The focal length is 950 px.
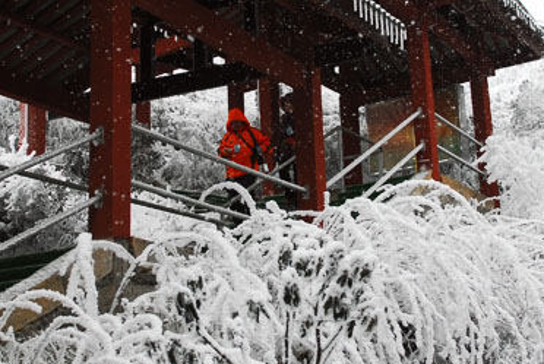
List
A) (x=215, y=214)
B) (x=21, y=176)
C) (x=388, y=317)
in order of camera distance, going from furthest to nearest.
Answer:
(x=21, y=176), (x=215, y=214), (x=388, y=317)

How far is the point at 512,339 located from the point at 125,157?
2815mm

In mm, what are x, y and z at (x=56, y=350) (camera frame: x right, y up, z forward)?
(-968, -750, 4337)

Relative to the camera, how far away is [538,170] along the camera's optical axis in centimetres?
1065

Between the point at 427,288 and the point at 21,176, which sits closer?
the point at 427,288

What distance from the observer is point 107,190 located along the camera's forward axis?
21.0ft

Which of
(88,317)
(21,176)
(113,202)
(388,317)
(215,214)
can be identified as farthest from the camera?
(21,176)

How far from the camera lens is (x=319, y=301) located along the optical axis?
11.5ft

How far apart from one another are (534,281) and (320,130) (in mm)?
4239

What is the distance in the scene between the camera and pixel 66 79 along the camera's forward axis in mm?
10683

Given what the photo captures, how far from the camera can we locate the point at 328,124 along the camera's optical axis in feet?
53.8

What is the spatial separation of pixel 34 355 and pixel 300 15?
5676mm

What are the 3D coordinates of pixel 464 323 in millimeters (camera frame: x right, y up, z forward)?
(1020, -748, 5123)

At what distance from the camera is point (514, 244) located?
20.6ft

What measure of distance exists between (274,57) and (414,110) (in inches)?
119

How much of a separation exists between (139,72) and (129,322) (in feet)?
22.0

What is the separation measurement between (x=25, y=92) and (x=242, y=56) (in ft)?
9.26

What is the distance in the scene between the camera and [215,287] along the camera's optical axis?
4259mm

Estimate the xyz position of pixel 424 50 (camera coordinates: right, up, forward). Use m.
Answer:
(1.88, 1.62, 11.60)

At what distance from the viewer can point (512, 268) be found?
575 cm

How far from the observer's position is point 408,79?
14.0 metres

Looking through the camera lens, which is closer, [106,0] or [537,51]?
[106,0]
